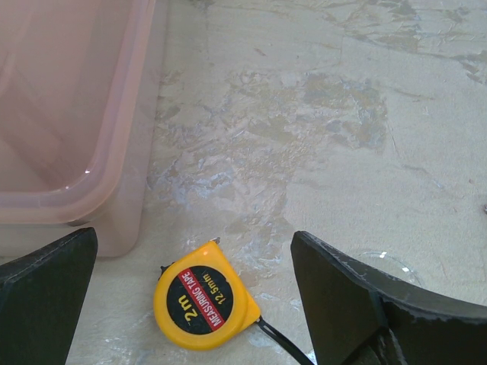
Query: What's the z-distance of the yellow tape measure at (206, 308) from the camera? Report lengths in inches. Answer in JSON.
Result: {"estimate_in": 7.7}
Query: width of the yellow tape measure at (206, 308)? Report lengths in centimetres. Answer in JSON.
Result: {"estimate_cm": 5.5}
